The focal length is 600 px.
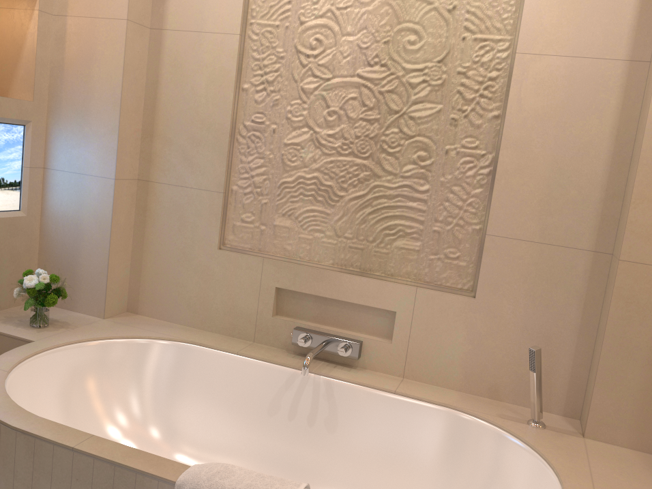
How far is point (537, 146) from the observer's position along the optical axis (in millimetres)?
2099

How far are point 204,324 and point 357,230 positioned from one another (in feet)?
2.60

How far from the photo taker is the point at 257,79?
2.44 meters

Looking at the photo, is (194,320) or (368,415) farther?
(194,320)

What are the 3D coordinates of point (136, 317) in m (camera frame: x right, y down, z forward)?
(-0.84, 0.32, 2.67)

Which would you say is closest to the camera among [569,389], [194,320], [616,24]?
[616,24]

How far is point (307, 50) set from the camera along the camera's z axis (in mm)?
2367

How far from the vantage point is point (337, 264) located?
241cm

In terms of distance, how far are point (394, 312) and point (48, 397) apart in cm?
131

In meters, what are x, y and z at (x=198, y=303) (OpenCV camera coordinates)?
(-0.55, 0.25, 2.60)

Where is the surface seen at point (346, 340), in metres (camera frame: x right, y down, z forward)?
(0.08, 0.37, 2.36)

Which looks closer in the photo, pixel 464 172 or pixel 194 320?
pixel 464 172

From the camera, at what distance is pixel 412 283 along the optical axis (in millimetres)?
2306

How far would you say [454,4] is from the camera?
7.10 ft

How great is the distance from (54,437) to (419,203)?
1.43m

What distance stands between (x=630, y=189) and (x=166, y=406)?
1.86 metres

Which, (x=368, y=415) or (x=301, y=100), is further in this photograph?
(x=301, y=100)

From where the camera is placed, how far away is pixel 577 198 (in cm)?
207

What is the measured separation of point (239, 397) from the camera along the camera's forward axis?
2.34 m

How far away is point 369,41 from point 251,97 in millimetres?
531

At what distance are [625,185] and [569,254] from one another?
11.5 inches

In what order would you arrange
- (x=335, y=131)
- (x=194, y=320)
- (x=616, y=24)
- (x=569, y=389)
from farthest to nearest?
(x=194, y=320), (x=335, y=131), (x=569, y=389), (x=616, y=24)

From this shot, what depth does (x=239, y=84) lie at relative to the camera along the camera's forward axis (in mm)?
2456
